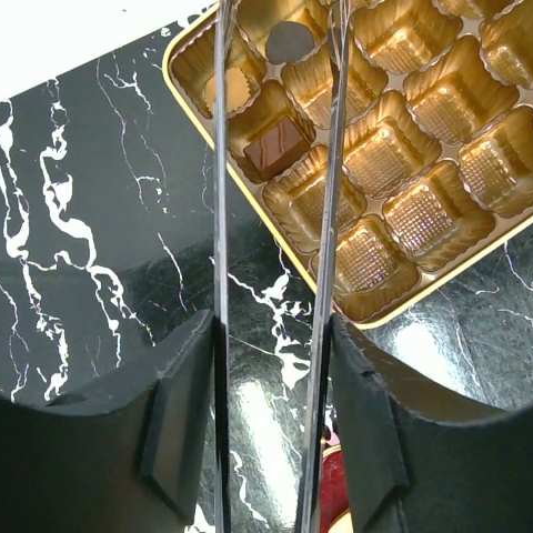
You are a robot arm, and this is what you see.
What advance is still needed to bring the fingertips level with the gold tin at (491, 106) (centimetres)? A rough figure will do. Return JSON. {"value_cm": 13}
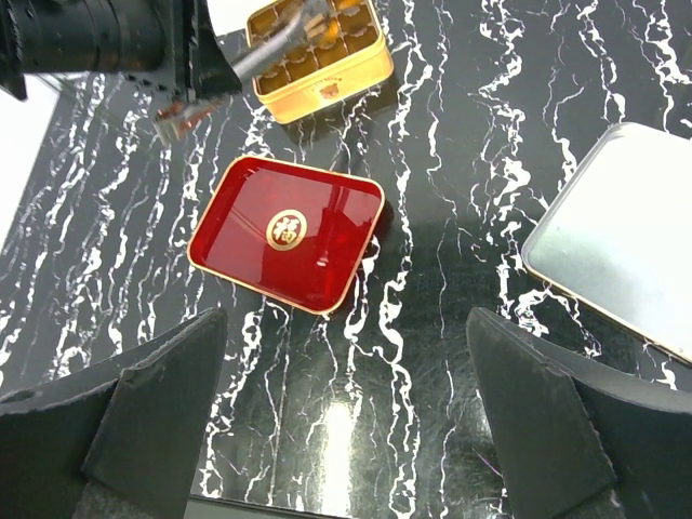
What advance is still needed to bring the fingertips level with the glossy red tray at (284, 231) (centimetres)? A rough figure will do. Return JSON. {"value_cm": 29}
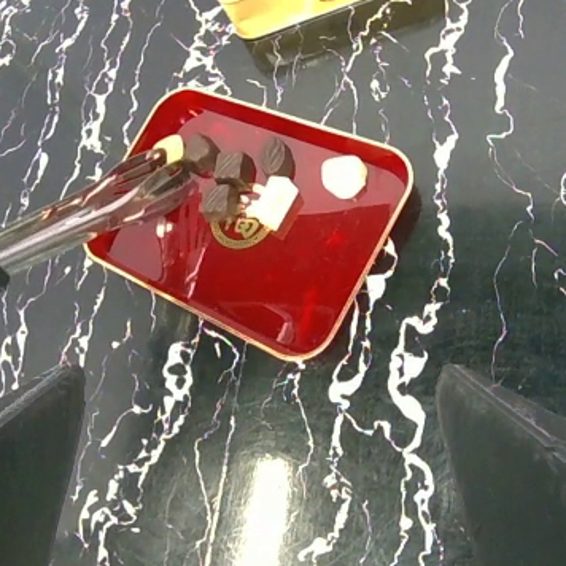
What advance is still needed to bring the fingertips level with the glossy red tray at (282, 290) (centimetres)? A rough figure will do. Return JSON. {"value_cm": 22}
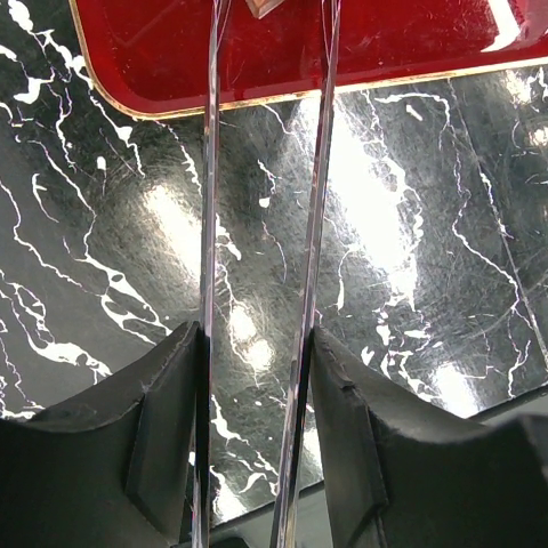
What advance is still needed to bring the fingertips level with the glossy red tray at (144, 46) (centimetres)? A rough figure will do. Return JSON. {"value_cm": 14}
